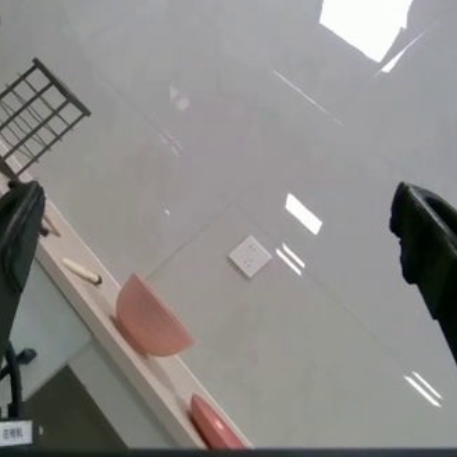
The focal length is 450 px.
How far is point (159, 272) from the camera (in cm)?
124.7
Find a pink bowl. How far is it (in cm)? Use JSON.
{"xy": [156, 334], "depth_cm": 65.1}
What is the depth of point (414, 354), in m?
1.055
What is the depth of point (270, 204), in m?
1.264
